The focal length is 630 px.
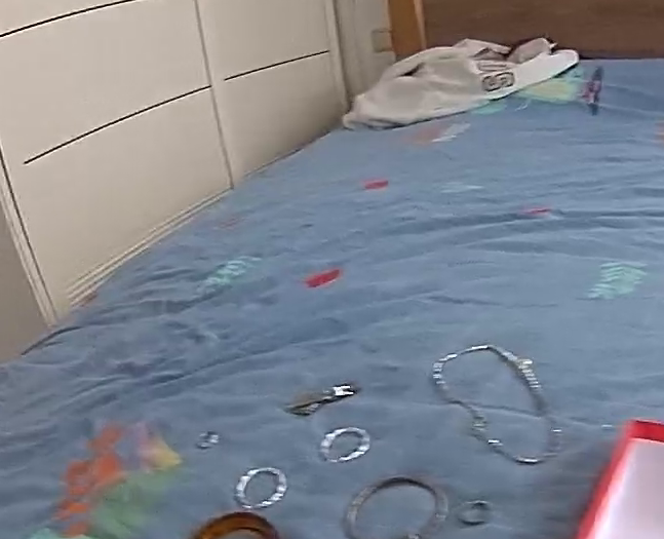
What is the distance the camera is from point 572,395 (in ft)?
1.544

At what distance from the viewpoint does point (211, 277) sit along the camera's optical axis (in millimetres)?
909

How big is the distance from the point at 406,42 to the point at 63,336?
1.569 metres

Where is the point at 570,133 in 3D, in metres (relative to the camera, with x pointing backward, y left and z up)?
(-1.224, -0.471, 0.293)

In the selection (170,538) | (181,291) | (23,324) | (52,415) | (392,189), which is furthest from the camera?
(23,324)

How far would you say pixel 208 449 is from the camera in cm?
54.4

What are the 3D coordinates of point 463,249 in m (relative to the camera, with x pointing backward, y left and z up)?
(-0.780, -0.162, 0.025)

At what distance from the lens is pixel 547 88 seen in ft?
4.872

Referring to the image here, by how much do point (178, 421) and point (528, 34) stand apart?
1.686 m

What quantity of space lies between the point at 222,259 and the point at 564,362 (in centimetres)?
59.8

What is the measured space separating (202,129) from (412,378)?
4.586ft

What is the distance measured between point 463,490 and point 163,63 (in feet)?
4.982

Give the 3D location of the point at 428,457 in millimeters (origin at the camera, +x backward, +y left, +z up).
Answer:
(-453, -70, -139)

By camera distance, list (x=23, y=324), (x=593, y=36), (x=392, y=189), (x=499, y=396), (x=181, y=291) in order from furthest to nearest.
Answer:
(x=593, y=36)
(x=23, y=324)
(x=392, y=189)
(x=181, y=291)
(x=499, y=396)

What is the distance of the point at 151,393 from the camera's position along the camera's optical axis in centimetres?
65.9

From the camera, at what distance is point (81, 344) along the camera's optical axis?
87.7 centimetres

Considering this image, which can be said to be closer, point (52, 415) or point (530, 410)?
point (530, 410)

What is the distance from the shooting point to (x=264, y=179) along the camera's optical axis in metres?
1.426

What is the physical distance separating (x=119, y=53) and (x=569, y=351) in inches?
54.79

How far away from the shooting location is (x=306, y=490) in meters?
0.466

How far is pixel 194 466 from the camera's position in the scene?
0.527 meters

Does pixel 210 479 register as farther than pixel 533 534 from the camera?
Yes

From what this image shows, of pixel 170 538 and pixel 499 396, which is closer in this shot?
pixel 170 538
